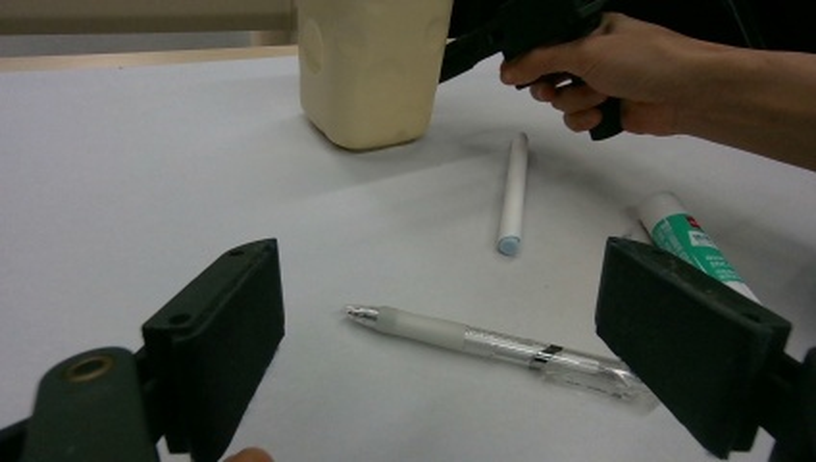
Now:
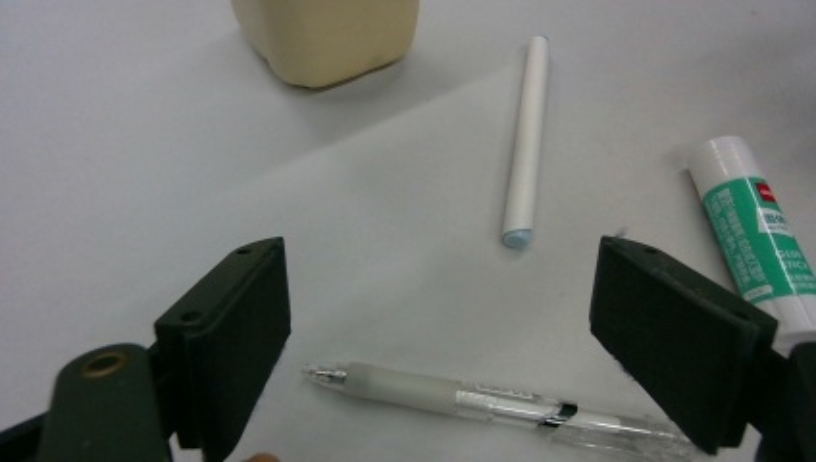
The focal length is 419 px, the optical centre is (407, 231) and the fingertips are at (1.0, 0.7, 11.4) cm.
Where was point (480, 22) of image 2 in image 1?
[476, 125]
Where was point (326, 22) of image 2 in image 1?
[373, 98]
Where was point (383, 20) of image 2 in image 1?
[411, 104]
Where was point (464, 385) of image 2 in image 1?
[471, 328]
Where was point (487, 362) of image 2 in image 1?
[489, 322]
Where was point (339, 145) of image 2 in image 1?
[370, 185]
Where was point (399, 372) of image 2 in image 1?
[419, 315]
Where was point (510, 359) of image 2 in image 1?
[507, 322]
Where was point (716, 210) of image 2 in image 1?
[661, 238]
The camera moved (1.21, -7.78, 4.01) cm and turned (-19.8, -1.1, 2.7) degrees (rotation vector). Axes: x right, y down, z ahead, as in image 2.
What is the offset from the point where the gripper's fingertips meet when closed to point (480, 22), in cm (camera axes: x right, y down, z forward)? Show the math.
Same point in image 1: (476, 125)
Lens distortion: small
Corrected for the turn = (476, 125) rotated by (19.8, 1.1, -2.7) degrees = (487, -57)
Shift in y = -57 - 22 = -79 px
Pixels from centre = -57 - 231 = -288 px
Depth = (focal length · move down - pixels from centre · move ahead) / shift = (419 · (-7.78) - (-288) · 4.01) / (-79) = (-3259.82 - (-1154.88)) / (-79) = -2104.94 / (-79) = 26.6 cm
Right of the camera = (x - centre x) · depth / focal length = (480 - 407) · 26.6 / 419 = 4.6 cm
Down from the camera = (y - centre y) · depth / focal length = (22 - 231) · 26.6 / 419 = -13.3 cm
From the fingertips = (right, down, depth) - fingertips = (4.6, -13.3, 26.6) - (1.0, 0.7, 11.4) = (3.6, -14.0, 15.2) cm
Would the fingertips close on that exact spot? no
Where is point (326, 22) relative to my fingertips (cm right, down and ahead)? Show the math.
Same point in image 1: (373, 98)
Lens distortion: small
Corrected for the turn = (373, 98) rotated by (19.8, 1.1, -2.7) degrees = (364, -87)
Shift in y = -87 - 22 = -109 px
Pixels from centre = -87 - 231 = -318 px
Depth = (focal length · move down - pixels from centre · move ahead) / shift = (419 · (-7.78) - (-318) · 4.01) / (-109) = (-3259.82 - (-1275.18)) / (-109) = -1984.64 / (-109) = 18.2 cm
Right of the camera = (x - centre x) · depth / focal length = (326 - 407) · 18.2 / 419 = -3.5 cm
Down from the camera = (y - centre y) · depth / focal length = (22 - 231) · 18.2 / 419 = -9.1 cm
From the fingertips = (right, down, depth) - fingertips = (-3.5, -9.1, 18.2) - (1.0, 0.7, 11.4) = (-4.5, -9.8, 6.8) cm
Would the fingertips close on that exact spot? no
